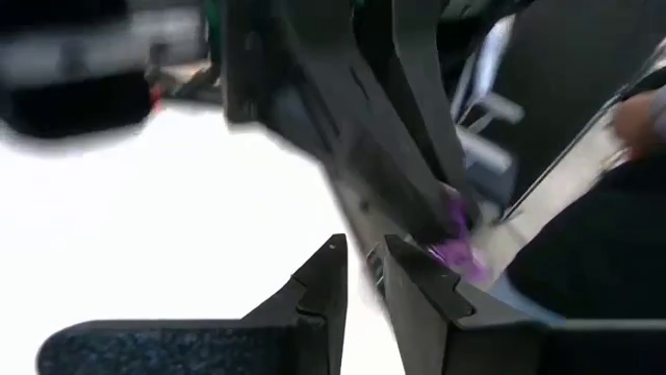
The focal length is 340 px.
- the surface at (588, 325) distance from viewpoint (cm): 3.6
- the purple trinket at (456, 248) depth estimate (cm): 8.5
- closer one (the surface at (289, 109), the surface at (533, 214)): surface at (289, 109)
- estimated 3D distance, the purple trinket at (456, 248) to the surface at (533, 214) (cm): 199.8
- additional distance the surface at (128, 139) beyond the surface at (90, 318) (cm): 20.6
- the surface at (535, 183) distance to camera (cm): 157.7
